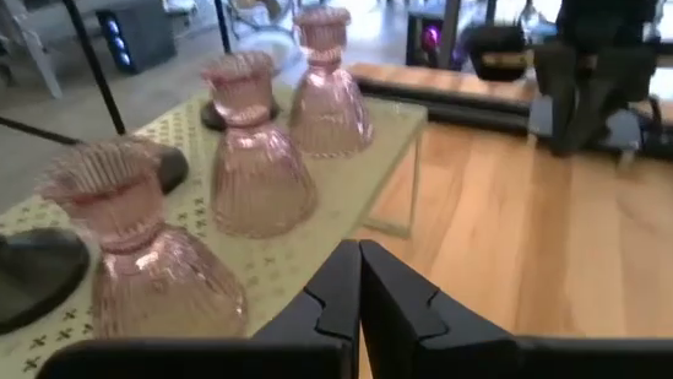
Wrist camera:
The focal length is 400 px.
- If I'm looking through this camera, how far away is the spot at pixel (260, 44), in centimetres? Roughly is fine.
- 342 cm
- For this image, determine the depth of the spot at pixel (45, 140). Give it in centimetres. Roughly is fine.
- 227 cm
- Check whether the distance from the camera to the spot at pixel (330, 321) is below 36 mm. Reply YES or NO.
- NO
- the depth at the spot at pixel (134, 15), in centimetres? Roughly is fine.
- 292 cm
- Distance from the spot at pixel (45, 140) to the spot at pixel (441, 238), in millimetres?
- 2624 mm
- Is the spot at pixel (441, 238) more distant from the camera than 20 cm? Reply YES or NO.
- YES
